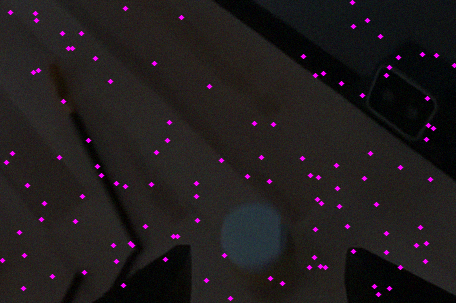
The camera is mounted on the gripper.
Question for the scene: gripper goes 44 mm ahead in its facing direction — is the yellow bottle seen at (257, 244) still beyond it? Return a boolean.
True

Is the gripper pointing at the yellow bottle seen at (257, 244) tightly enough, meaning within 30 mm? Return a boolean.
True

